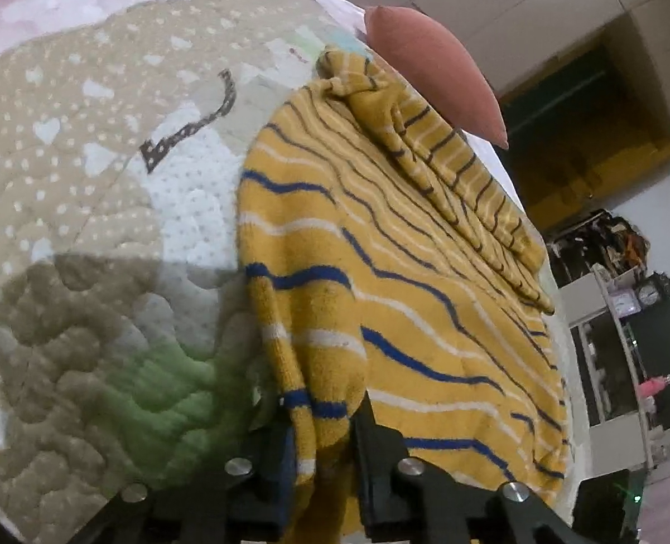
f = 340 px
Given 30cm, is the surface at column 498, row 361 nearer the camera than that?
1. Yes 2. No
1
